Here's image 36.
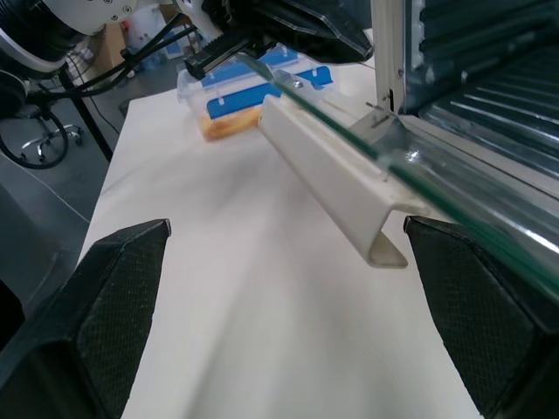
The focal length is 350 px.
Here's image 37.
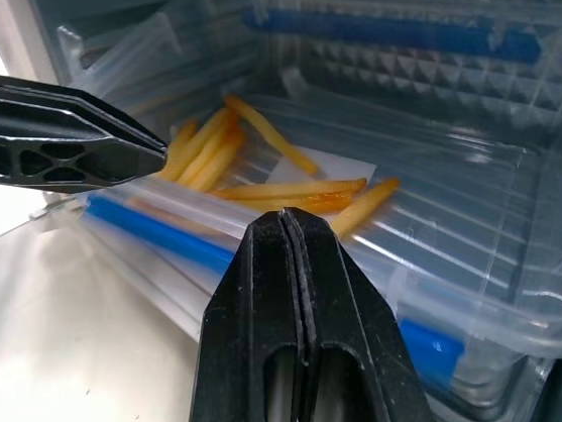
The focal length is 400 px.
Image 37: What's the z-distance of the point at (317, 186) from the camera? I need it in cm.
about 22.8 centimeters
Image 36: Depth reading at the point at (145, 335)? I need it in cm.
about 8.0 centimeters
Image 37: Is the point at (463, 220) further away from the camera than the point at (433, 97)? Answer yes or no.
no
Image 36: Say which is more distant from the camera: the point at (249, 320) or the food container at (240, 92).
the food container at (240, 92)
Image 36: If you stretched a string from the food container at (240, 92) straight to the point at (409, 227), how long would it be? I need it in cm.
about 32.4 centimeters
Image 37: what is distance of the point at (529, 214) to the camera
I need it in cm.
about 22.0 centimeters
